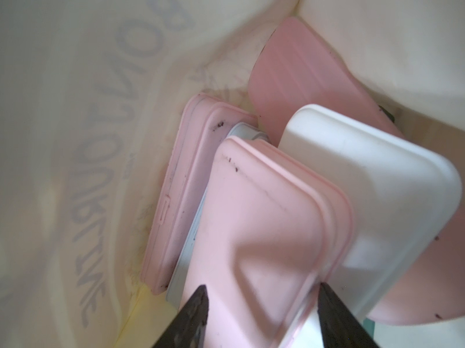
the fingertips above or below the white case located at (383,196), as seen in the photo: below
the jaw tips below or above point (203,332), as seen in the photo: above
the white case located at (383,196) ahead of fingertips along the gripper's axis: 1.6 cm
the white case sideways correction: 5.8 cm right
